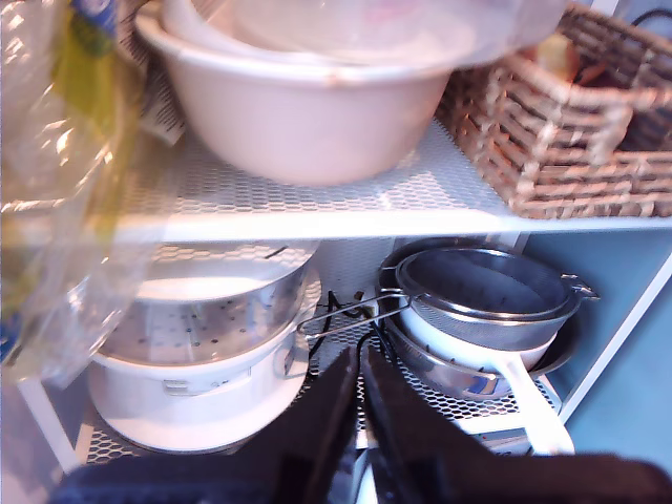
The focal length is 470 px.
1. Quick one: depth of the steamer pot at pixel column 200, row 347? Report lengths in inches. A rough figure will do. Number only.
17
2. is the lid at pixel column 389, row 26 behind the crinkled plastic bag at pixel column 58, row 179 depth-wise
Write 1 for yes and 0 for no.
1
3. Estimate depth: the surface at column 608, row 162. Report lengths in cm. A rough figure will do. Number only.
36
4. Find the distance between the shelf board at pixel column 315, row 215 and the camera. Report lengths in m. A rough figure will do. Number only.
0.36
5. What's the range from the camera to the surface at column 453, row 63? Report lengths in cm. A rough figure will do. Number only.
32
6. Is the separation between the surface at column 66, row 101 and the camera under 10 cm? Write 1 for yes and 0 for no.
0
